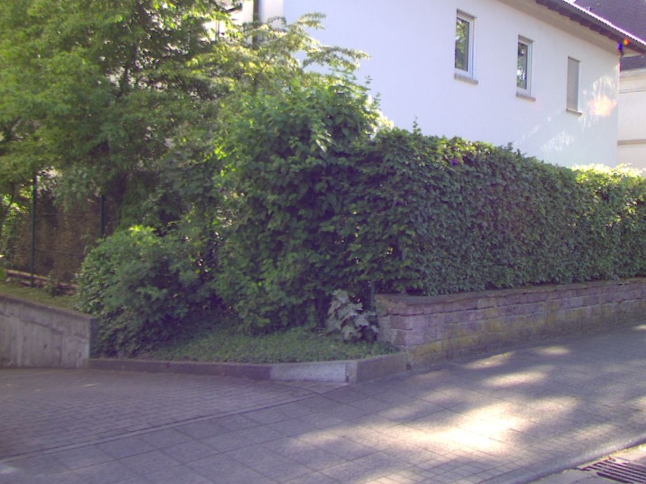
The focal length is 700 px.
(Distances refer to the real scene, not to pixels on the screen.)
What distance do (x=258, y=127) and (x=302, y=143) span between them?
1.75 feet

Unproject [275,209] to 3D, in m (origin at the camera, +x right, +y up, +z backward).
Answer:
(-0.52, 0.34, -7.60)

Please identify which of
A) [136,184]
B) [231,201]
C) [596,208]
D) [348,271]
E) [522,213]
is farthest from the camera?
[136,184]

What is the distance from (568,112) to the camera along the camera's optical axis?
1939 cm

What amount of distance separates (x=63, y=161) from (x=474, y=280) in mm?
6860

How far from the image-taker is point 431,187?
22.9 ft

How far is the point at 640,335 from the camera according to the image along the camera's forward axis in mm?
9351

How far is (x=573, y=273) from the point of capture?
30.7 ft

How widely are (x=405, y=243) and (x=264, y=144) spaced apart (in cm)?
183

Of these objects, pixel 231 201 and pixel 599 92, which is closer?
pixel 231 201

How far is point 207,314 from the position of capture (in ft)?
28.8

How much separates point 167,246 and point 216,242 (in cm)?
100

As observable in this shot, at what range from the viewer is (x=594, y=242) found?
31.5 feet

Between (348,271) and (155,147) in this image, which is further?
(155,147)

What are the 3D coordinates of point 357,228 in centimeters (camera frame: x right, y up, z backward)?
(35, 14, -721)

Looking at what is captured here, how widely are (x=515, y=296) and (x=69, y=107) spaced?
633cm

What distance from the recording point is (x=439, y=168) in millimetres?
7030

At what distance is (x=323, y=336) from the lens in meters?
7.23

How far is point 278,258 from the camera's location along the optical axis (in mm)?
8055

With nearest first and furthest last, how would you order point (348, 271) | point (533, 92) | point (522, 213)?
point (348, 271) < point (522, 213) < point (533, 92)

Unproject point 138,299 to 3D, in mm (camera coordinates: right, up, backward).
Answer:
(-2142, -643, -8130)

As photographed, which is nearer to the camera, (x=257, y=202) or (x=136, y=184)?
(x=257, y=202)

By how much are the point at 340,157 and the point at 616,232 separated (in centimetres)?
491
